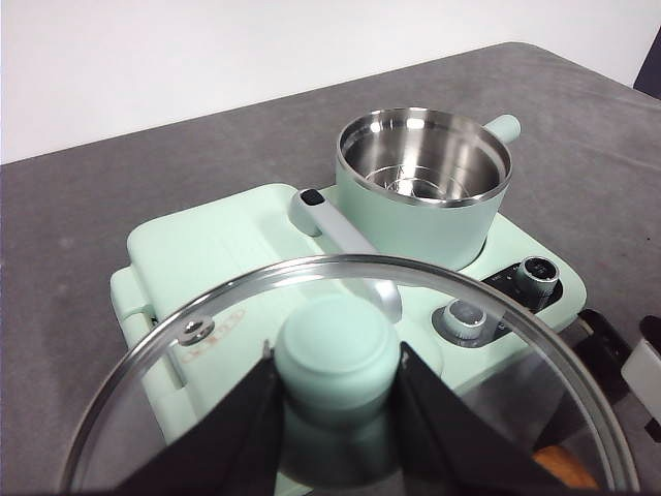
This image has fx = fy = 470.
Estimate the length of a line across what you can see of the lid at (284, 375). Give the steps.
Actual span: about 15.2 cm
Opposite edges: (109, 378), (585, 370)
Apparent span = sqrt((585 - 109)^2 + (378 - 370)^2) = 476 px
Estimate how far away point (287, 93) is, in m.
0.791
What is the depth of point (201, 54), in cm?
67.3
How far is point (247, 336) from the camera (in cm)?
18.5
